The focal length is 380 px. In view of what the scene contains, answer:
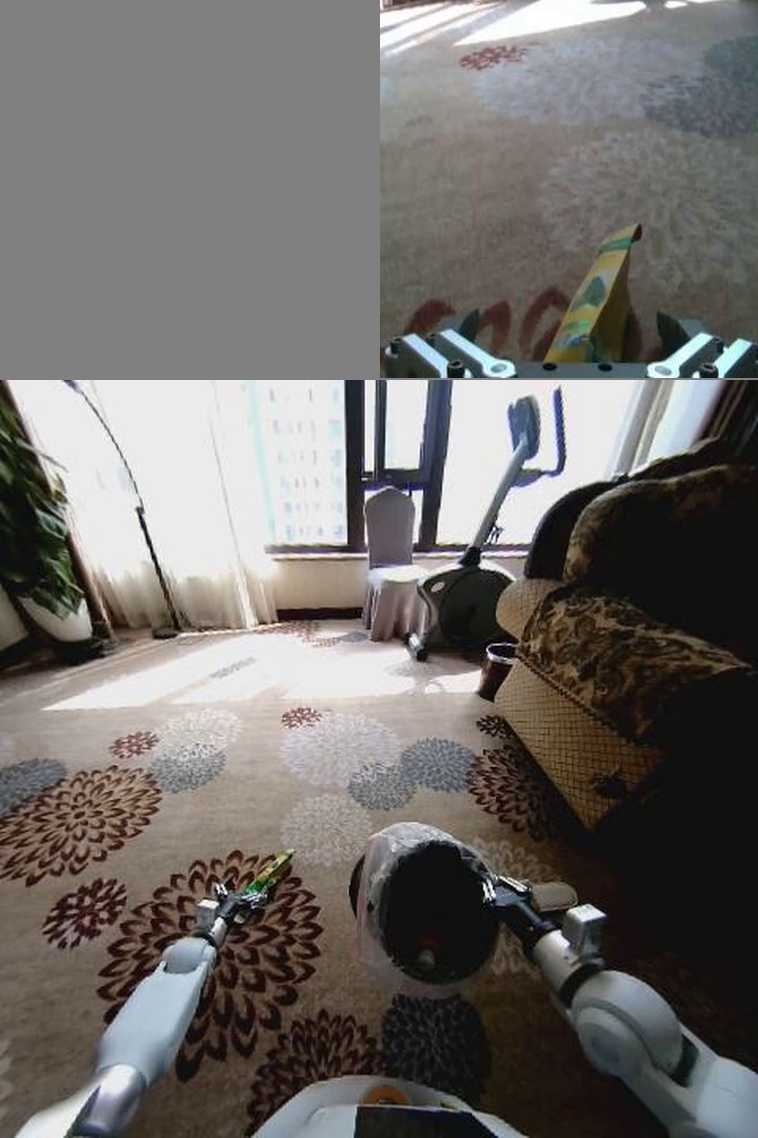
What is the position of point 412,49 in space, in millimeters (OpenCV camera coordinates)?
(-549, -368, 1300)

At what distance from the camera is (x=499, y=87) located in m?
0.91

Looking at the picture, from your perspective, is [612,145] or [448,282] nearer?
[448,282]

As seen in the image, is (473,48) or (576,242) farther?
(473,48)

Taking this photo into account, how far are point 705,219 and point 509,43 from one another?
94.3cm

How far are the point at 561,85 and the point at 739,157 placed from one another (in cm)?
44.0

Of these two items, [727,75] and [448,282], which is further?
[727,75]

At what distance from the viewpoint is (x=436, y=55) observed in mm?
1214

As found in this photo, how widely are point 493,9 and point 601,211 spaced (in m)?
1.54

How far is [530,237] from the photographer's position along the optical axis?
0.47 m

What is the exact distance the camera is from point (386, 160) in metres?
0.66

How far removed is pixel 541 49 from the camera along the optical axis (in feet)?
3.81

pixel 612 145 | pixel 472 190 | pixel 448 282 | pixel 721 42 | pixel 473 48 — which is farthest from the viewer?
pixel 473 48

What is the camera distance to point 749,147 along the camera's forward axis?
60.3 cm

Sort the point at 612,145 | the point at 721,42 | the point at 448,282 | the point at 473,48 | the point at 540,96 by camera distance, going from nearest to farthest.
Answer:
the point at 448,282, the point at 612,145, the point at 540,96, the point at 721,42, the point at 473,48

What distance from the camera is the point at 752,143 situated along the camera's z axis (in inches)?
24.06

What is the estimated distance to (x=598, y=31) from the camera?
1285 millimetres

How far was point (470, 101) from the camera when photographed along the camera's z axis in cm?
85.4

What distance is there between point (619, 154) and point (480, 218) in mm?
239

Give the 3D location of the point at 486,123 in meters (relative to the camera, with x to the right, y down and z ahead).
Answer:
(-0.166, -0.098, 0.745)

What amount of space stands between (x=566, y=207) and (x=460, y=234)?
141 mm

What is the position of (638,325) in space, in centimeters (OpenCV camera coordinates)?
(6.4, 9.6, 35.5)

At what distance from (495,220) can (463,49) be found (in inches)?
34.25
